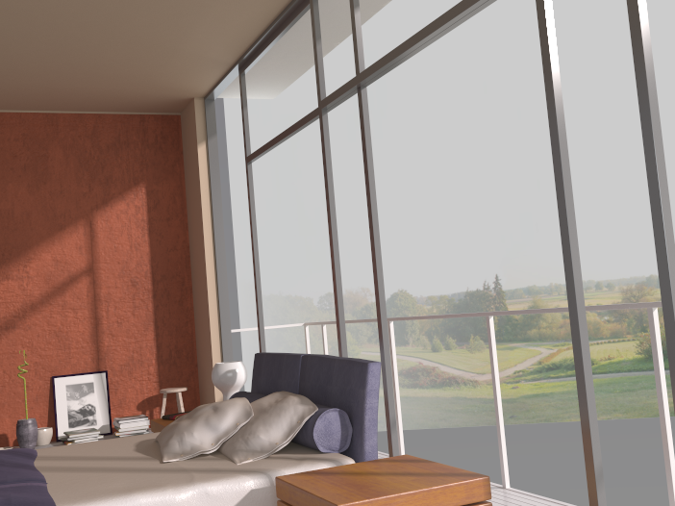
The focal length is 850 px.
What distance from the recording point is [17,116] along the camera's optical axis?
7.59m

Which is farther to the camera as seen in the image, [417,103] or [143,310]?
[417,103]

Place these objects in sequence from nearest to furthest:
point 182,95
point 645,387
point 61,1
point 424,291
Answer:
point 61,1 → point 182,95 → point 645,387 → point 424,291

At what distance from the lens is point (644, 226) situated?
2238 cm

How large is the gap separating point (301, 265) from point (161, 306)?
17334mm

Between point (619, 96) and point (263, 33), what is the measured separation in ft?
61.6

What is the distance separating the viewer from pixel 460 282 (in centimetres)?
2380

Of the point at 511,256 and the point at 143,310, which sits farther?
the point at 511,256

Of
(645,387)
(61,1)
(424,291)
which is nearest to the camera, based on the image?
(61,1)

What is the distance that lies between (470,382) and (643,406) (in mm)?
4602

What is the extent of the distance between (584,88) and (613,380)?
7.94 meters

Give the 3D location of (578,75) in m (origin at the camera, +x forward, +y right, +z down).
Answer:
(23.05, 6.62, -4.87)

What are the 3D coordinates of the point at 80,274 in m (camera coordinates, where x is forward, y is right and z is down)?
(7.66, -2.27, 0.19)

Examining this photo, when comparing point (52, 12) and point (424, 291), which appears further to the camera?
point (424, 291)

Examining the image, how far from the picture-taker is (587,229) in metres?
22.8

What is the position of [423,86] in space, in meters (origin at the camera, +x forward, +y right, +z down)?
(24.33, 2.48, -4.80)

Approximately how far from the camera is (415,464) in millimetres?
3240

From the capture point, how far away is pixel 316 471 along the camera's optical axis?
3278 millimetres

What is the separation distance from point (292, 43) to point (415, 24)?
19037mm

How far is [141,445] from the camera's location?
4.44 metres

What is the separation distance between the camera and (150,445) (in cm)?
441

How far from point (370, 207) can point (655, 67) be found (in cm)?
2026

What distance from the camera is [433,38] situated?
390 cm
